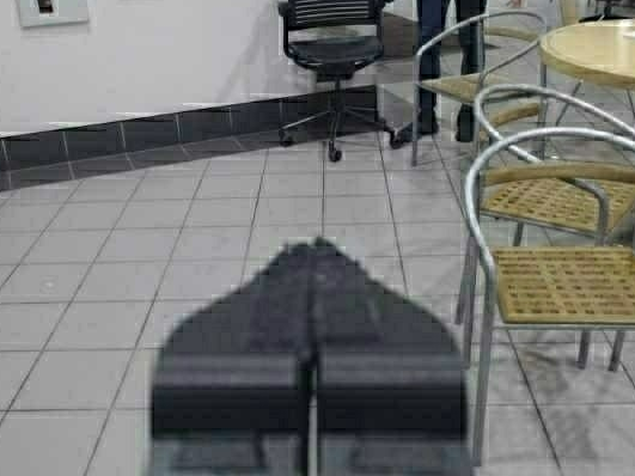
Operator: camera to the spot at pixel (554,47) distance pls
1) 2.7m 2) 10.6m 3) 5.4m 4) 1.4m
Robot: 1)
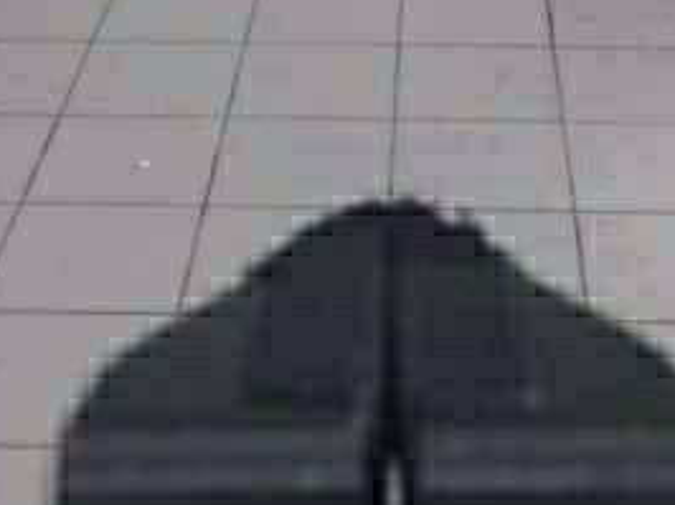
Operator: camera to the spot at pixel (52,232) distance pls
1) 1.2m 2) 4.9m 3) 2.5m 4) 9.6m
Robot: 3)
